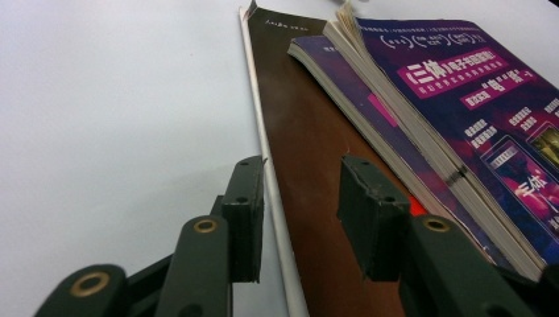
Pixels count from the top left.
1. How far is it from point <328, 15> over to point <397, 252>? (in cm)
22.8
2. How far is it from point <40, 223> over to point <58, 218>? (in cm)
0.5
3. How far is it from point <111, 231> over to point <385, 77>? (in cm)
15.6
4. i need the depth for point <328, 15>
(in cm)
24.5
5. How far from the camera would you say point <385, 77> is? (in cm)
16.6
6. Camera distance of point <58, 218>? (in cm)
10.2
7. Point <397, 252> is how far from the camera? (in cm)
7.3
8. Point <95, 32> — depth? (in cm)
16.4
